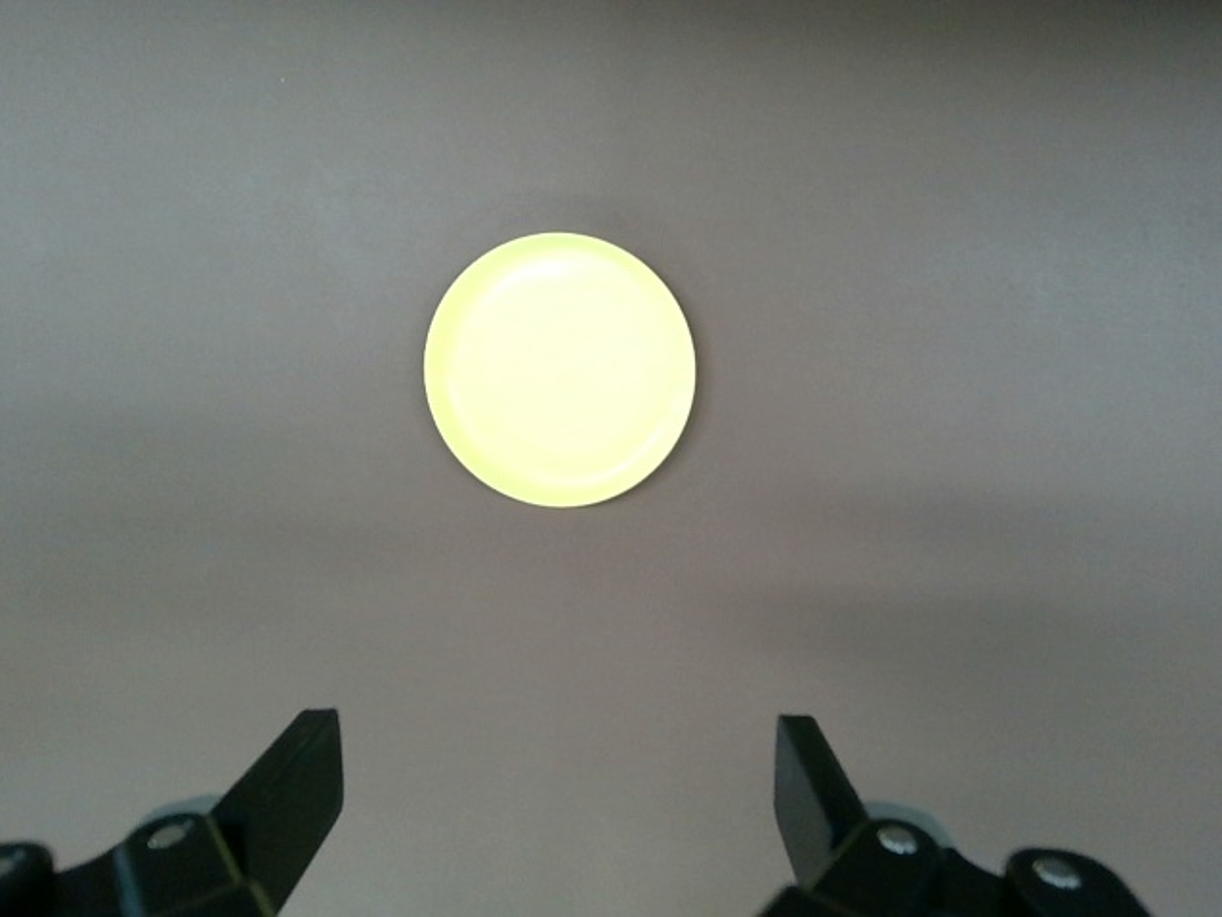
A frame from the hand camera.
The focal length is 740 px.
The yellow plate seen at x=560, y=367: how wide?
Roughly 186 mm.
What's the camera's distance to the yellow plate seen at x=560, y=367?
Roughly 514 mm.
